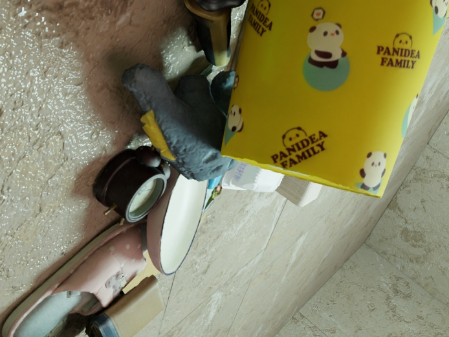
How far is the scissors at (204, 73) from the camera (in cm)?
75.8
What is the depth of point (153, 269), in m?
1.026
